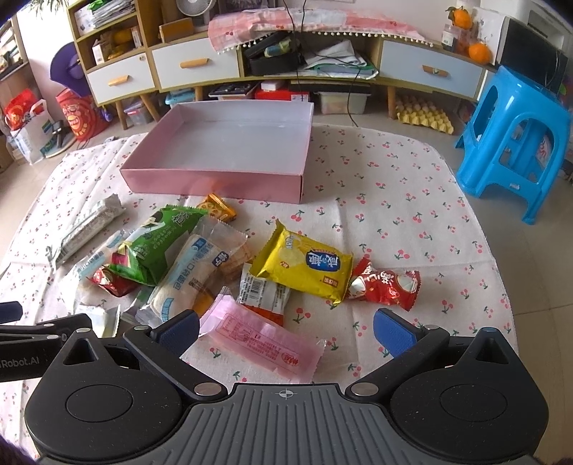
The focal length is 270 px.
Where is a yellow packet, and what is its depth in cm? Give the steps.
Location: (293, 260)
Edge pixels: (264, 246), (347, 286)
Span in pixels = √((347 − 264)² + (286 − 246)²) = 92 px
Actual span ≈ 8.6 cm
Distance = focal length × actual span ÷ span in pixels = 270 × 8.6 ÷ 92 = 25.2 cm
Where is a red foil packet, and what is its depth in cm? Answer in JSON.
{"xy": [386, 288], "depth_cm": 22.3}
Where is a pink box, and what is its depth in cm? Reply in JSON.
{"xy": [235, 149], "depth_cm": 39.0}
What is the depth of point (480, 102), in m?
0.730
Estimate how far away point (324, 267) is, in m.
0.244
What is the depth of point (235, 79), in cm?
92.4
